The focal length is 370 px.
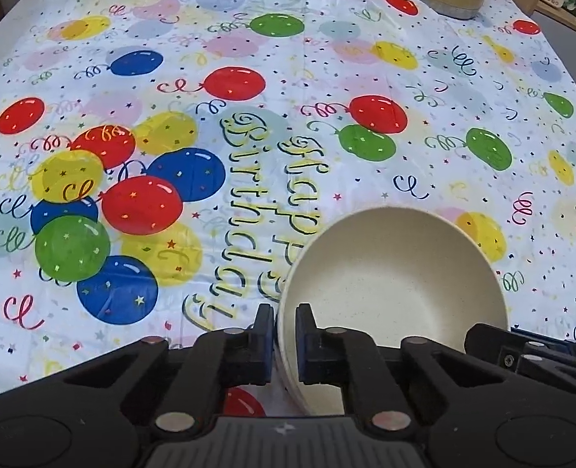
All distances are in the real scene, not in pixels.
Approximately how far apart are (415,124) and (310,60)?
104mm

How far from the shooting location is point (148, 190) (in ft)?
0.723

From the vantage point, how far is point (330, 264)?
7.27 inches

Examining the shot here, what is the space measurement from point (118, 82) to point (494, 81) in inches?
14.42

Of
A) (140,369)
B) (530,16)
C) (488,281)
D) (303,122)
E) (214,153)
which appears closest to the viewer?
(140,369)

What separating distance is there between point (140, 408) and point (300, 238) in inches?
6.21

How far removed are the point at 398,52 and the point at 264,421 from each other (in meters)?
0.351

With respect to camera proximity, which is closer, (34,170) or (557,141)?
(34,170)

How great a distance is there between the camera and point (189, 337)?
0.186 metres

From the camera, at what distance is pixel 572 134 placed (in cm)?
31.1

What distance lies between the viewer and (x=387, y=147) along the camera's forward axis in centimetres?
25.9

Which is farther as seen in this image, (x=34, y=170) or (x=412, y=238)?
(x=34, y=170)

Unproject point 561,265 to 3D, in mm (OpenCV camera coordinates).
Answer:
(221, 27, 237)

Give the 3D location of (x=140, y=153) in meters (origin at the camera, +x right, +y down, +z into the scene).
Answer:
(-0.100, -0.054, 0.232)

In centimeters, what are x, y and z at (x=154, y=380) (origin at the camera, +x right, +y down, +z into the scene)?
(-3.2, 3.6, 8.0)

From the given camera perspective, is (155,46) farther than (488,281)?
Yes

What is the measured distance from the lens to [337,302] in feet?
0.604

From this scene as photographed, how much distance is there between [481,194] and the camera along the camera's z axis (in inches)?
9.96

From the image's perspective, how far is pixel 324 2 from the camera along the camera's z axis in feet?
1.097

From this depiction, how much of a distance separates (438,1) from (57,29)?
0.446m

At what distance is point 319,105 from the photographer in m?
0.269

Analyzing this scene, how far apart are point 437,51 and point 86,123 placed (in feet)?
1.115

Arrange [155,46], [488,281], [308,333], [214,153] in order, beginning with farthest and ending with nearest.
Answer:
[155,46] > [214,153] > [488,281] > [308,333]
